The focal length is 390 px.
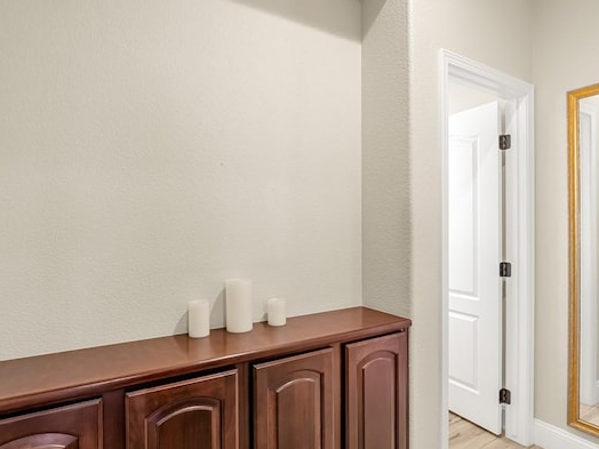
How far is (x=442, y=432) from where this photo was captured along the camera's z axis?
1.87 meters

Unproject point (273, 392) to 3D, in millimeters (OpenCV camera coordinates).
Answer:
(-94, 616, 1402)

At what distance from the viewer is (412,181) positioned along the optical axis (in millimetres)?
1784

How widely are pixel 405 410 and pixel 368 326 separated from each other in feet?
1.55

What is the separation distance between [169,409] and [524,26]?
273cm

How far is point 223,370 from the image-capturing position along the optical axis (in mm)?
1311

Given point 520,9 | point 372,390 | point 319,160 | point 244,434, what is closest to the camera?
point 244,434

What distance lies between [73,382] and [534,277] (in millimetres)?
2410

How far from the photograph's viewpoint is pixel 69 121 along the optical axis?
4.57 feet

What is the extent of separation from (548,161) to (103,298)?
246 centimetres

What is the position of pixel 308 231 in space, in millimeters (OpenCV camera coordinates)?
(43, 35, 1902)

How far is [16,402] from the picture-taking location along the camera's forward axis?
1013 millimetres

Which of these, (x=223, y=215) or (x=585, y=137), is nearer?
(x=223, y=215)

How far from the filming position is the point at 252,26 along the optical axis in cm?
176

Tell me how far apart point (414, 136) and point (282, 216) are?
718mm

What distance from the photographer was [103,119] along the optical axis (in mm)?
1451

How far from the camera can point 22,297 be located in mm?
1316

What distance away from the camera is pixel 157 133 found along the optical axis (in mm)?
1545

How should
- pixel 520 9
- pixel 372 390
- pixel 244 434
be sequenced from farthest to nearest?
pixel 520 9 → pixel 372 390 → pixel 244 434

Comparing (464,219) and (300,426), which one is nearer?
(300,426)

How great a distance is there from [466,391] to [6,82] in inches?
117

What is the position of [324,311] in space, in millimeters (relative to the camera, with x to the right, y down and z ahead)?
(124, 438, 1928)
